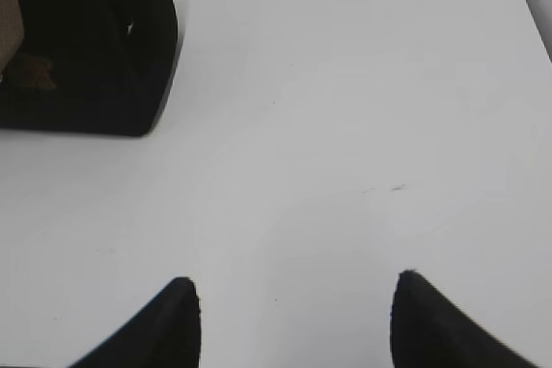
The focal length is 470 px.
displacement to the black bag at (x=90, y=68), fingertip origin, gripper axes
[A] left: 16.2 centimetres, then up: 2.1 centimetres, then forward: 30.4 centimetres
[B] left: 16.2 centimetres, then down: 2.1 centimetres, then forward: 30.4 centimetres
[C] right: 16.2 centimetres, then up: 2.1 centimetres, then forward: 30.4 centimetres
[D] right: 16.2 centimetres, then down: 2.1 centimetres, then forward: 30.4 centimetres
Answer:
[A]
